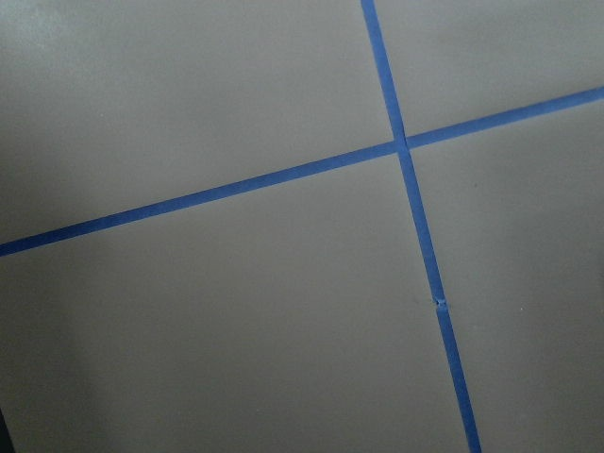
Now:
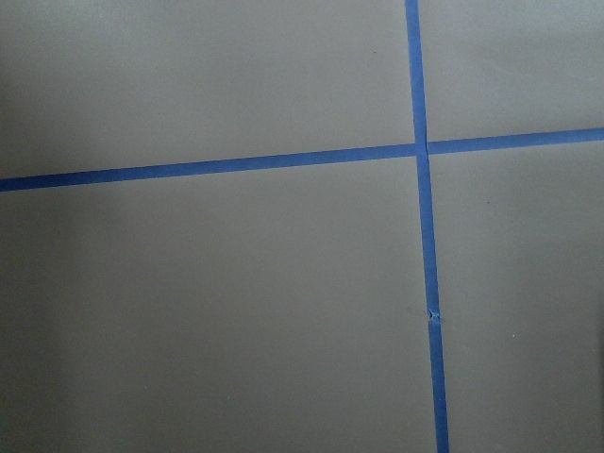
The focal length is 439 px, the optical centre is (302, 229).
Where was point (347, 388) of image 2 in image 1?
[369, 384]
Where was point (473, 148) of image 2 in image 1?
[451, 135]
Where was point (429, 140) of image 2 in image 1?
[408, 135]
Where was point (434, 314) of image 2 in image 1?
[440, 301]
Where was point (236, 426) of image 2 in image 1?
[270, 436]
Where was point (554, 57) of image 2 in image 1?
[517, 31]
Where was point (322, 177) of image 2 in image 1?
[310, 189]
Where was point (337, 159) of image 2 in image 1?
[322, 169]
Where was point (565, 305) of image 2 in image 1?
[566, 271]
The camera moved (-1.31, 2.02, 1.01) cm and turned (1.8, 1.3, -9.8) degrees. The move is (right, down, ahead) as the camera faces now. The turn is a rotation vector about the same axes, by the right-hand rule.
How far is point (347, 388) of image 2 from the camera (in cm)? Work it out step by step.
Same point in image 1: (369, 384)
Lens distortion: small
Without the rotation = (369, 384) rotated by (-1.8, -1.3, 9.8) degrees = (331, 408)
Shift in y = 408 − 388 = 20 px
Pixels from centre = 408 − 229 = 179 px
Depth = (focal length × move down − pixels from centre × move ahead) / shift = (439 × 2.02 − 179 × 1.01) / 20 = (886.78 − 180.79) / 20 = 705.99 / 20 = 35.3 cm
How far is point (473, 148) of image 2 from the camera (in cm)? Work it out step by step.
Same point in image 1: (451, 135)
Lens distortion: small
Without the rotation = (451, 135) rotated by (-1.8, -1.3, 9.8) degrees = (452, 175)
Shift in y = 175 − 148 = 27 px
Pixels from centre = 175 − 229 = -54 px
Depth = (focal length × move down − pixels from centre × move ahead) / shift = (439 × 2.02 − (-54) × 1.01) / 27 = (886.78 − (-54.54)) / 27 = 941.32 / 27 = 34.9 cm
